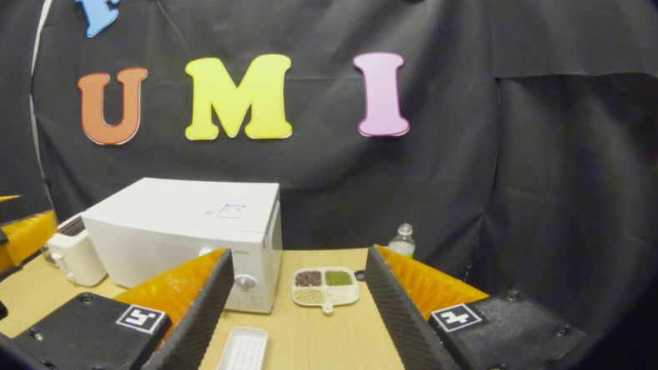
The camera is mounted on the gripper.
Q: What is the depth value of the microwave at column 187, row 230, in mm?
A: Roughly 430mm.
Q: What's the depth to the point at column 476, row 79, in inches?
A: Roughly 31.0in.
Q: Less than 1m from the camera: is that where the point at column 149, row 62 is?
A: Yes.
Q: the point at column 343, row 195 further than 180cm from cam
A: No.
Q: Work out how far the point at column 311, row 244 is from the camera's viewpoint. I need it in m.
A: Roughly 0.941m.
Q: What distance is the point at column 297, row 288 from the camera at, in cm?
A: Roughly 61.9cm.
